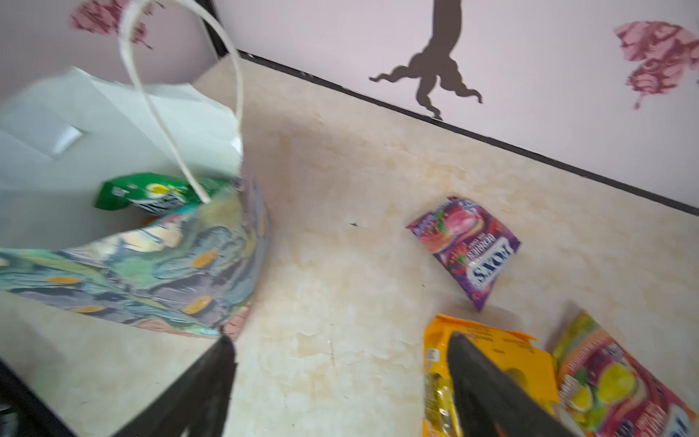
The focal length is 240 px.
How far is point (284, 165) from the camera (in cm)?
50.3
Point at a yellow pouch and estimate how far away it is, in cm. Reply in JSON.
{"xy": [518, 358], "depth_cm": 29.4}
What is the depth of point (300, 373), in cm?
33.6
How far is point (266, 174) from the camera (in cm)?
49.2
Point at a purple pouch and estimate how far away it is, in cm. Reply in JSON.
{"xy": [467, 239], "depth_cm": 38.4}
